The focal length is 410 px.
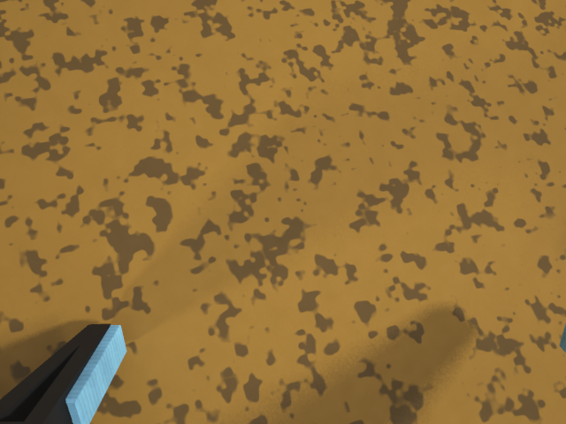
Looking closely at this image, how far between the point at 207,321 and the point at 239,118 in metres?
0.057

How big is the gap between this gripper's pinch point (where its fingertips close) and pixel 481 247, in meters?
0.051

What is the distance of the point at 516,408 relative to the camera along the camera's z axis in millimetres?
102

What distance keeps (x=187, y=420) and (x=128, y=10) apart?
0.117m

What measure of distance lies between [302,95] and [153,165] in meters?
0.048

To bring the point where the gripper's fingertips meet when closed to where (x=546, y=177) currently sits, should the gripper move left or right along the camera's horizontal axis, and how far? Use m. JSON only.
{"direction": "right", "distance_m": 0.066}

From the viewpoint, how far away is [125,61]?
0.120m

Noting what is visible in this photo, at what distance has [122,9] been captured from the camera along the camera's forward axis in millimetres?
125

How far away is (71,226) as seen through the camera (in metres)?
0.103

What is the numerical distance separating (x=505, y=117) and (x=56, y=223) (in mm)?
134

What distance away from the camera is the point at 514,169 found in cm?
12.3

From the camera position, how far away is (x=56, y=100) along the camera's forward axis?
114 mm

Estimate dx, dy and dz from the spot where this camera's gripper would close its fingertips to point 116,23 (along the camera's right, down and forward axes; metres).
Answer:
(-0.063, -0.084, 0.032)

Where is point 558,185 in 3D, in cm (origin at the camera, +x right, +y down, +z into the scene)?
(8.3, -0.8, 12.3)

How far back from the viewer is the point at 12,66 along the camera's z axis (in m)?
0.115

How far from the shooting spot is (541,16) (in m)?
0.144

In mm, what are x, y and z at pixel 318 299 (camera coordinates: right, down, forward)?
(9, 22, 105)

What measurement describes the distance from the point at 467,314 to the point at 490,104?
0.067 m

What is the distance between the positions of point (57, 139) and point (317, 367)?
0.297ft

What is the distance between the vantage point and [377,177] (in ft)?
0.384

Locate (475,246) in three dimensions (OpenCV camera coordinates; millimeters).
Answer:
(54, 9, 114)
